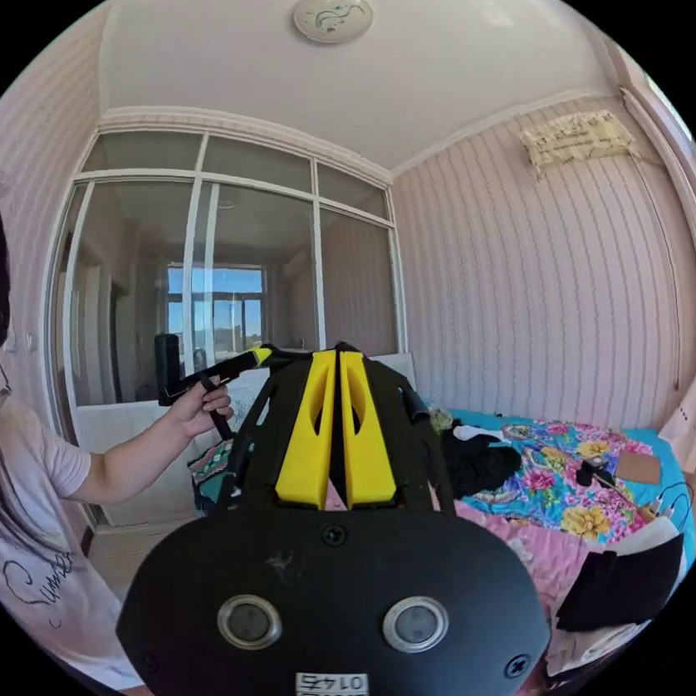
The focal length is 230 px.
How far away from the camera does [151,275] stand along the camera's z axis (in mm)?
1100

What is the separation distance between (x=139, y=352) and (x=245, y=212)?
1.216 metres

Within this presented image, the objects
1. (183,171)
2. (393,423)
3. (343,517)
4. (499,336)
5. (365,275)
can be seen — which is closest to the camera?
(343,517)

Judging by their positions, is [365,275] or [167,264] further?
[365,275]

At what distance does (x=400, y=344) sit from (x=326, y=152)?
202.6 cm

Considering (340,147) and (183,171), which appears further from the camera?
(340,147)

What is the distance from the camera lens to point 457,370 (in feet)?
6.398

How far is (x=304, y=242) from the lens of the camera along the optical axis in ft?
5.763

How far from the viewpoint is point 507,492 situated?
743 millimetres

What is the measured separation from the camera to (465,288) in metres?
1.817

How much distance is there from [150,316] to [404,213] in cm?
244.8

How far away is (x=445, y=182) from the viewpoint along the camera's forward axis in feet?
5.788

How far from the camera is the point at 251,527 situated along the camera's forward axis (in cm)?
4.2

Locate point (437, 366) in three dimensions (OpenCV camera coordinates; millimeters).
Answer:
(845, 172, 2115)

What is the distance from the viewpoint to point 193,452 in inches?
43.69

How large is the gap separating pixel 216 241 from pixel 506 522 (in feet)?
7.017

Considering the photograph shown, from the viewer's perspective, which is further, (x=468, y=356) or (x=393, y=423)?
(x=468, y=356)

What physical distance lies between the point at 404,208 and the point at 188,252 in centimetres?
208.2

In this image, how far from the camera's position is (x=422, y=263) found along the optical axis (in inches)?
83.91

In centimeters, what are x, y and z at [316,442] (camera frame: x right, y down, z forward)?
(-1.0, 3.0, 7.1)

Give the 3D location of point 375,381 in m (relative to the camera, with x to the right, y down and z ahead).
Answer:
(0.012, 0.014, 0.096)

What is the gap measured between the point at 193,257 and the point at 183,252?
8.1 cm

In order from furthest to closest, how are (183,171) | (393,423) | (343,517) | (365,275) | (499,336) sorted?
(365,275)
(499,336)
(183,171)
(393,423)
(343,517)
